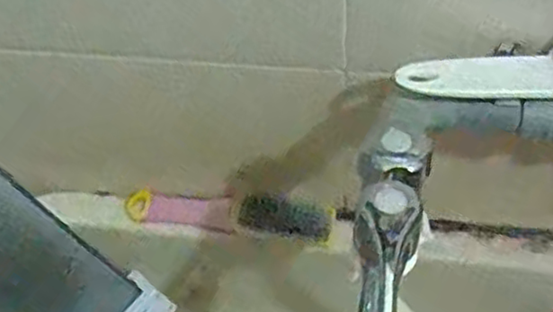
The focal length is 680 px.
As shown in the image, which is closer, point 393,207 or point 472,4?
point 393,207

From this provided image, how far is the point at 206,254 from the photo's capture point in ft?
2.241

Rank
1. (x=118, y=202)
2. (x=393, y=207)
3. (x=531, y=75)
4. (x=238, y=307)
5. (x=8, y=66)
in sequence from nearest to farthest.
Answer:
(x=393, y=207) < (x=531, y=75) < (x=8, y=66) < (x=118, y=202) < (x=238, y=307)

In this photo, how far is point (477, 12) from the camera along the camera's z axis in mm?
666

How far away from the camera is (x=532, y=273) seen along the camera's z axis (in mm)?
573

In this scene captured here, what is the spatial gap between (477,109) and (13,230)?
1.211 feet

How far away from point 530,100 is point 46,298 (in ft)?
1.394

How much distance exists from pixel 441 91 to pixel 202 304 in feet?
1.311

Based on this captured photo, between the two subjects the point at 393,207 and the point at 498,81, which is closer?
the point at 393,207

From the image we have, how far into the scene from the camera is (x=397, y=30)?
685 millimetres

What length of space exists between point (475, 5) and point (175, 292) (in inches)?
16.17

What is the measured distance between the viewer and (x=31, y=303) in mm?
576

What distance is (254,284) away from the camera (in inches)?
27.18

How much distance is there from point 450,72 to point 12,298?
1.315ft

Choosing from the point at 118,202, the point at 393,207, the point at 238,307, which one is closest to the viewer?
the point at 393,207

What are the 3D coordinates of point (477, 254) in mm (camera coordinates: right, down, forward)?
(171, 84, 576)

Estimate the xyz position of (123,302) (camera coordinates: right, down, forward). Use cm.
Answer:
(-14.0, 13.4, 62.5)

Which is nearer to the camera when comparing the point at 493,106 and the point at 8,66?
the point at 493,106

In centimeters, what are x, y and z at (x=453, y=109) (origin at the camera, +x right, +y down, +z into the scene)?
(10.0, -2.6, 38.0)

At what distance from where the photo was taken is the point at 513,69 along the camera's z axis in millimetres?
370

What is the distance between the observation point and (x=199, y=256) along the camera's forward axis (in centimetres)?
68.1

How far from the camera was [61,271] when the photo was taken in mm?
582

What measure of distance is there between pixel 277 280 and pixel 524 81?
385 millimetres
